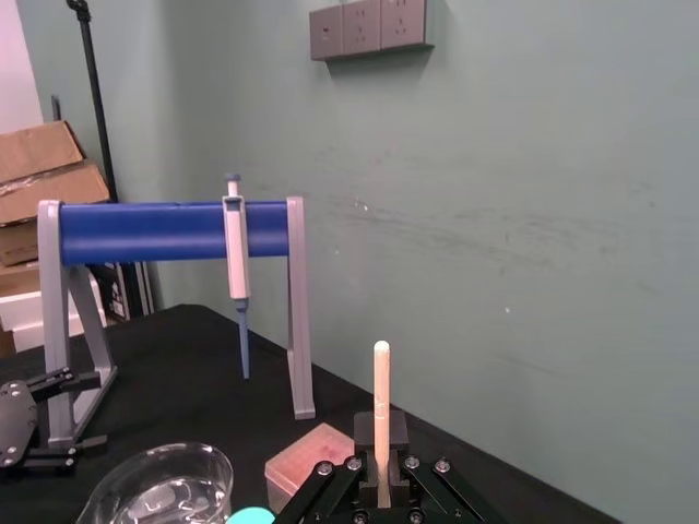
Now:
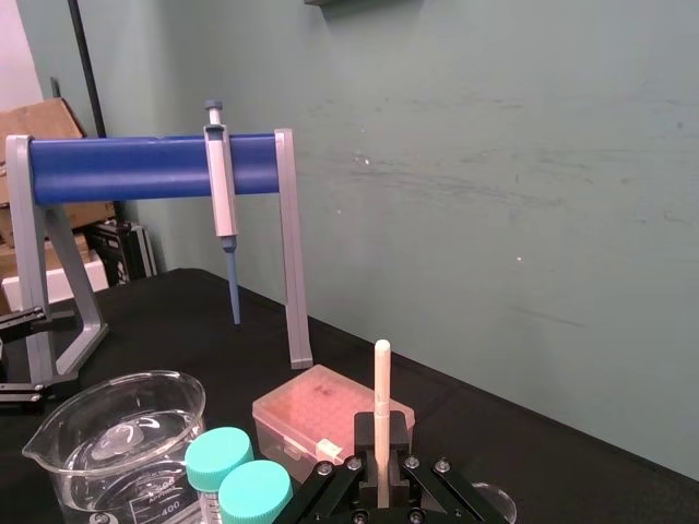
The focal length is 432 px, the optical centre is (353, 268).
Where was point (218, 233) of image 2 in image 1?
[233, 295]
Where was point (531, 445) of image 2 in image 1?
[515, 504]
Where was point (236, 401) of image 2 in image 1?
[247, 454]
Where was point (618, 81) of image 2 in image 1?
[599, 160]
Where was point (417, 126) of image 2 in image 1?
[415, 180]
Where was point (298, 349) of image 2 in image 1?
[302, 400]
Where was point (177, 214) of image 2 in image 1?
hidden
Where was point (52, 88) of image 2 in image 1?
[53, 106]
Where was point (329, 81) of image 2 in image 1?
[332, 130]
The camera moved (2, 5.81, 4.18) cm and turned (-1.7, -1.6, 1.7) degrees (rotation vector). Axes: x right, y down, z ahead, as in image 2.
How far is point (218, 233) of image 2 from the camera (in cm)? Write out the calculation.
Same point in image 1: (233, 295)
Lens distortion: small
With the camera's turn undone = (233, 295) rotated by (1.7, 1.6, -1.7) degrees = (247, 285)
Disparity in y = 285 - 233 = 52 px
Pixels from centre = 285 - 268 = 17 px
Depth = (focal length * move down - pixels from centre * move ahead) / disparity = (432 * 5.81 - 17 * 4.18) / 52 = (2509.92 - 71.06) / 52 = 2438.86 / 52 = 46.9 cm
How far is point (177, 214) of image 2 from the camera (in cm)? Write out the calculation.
Same point in image 1: hidden, so can't triangulate
Depth by eye ≈ 148.8 cm
